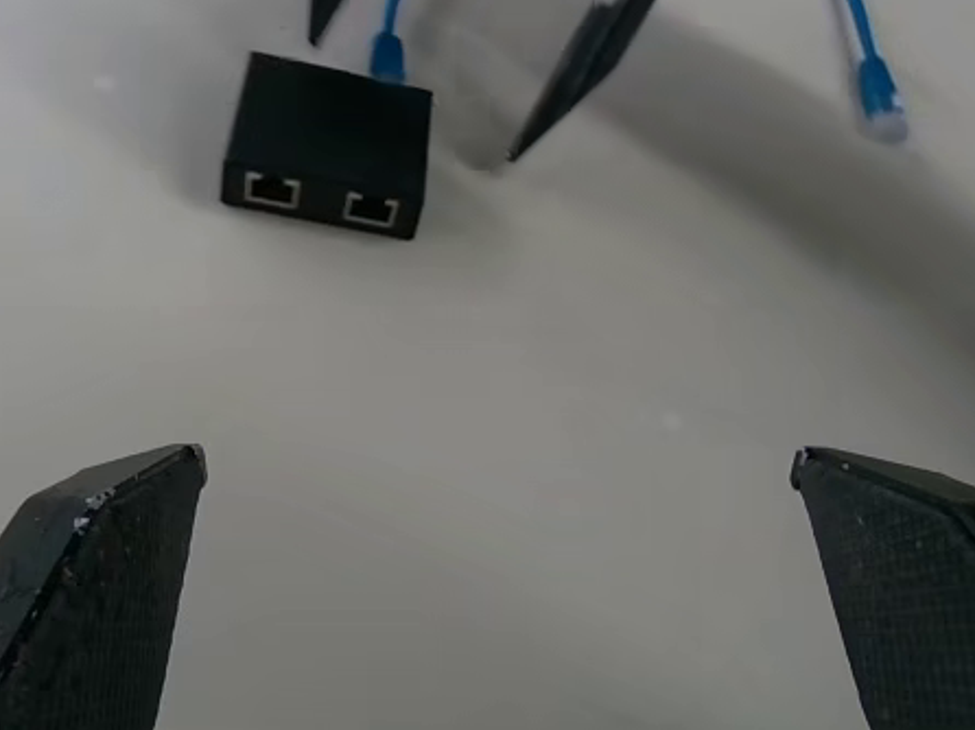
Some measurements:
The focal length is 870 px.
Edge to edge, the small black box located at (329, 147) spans 52 mm.
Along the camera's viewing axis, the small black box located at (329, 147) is 233 mm out.
